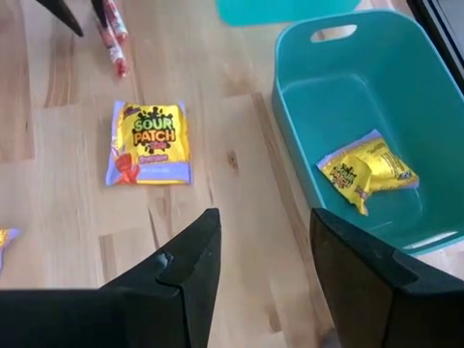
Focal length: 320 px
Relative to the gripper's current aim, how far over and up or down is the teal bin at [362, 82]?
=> right by 4.7 in, up by 1.1 in
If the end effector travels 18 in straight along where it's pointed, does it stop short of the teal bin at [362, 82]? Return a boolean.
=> false
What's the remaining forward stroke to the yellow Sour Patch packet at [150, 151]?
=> about 6.7 in
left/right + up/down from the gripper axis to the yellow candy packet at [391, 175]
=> right by 4.8 in, down by 1.8 in
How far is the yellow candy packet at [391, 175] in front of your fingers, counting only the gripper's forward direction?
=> about 6.6 in
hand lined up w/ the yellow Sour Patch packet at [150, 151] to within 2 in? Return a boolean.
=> false
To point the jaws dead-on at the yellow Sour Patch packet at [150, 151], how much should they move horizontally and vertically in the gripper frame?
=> left by 3.7 in, down by 0.9 in
